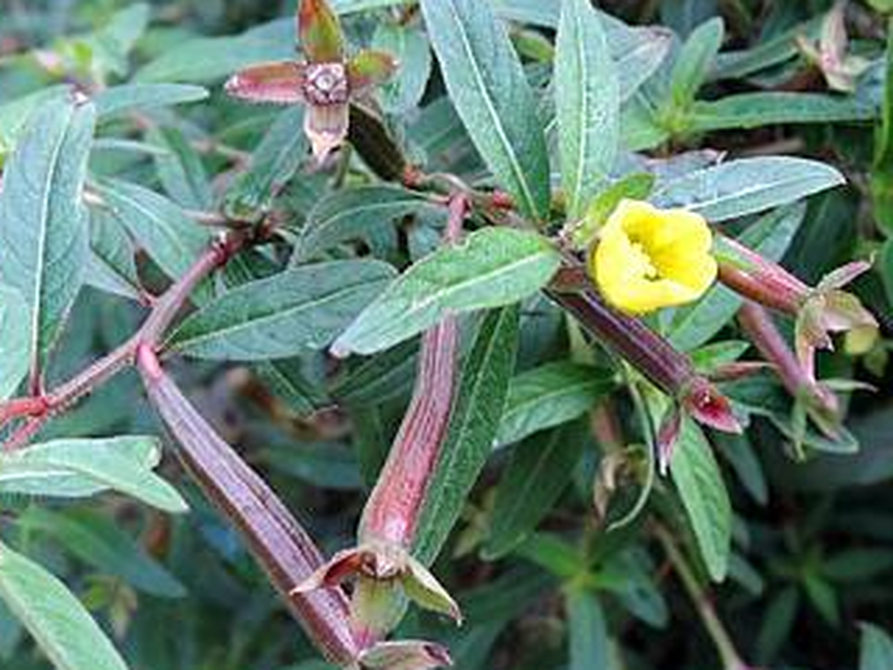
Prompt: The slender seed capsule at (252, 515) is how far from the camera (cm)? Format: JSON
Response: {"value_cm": 25.5}

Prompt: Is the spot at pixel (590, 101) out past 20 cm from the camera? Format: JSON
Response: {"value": true}

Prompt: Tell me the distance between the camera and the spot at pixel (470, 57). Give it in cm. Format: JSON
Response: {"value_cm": 26.3}

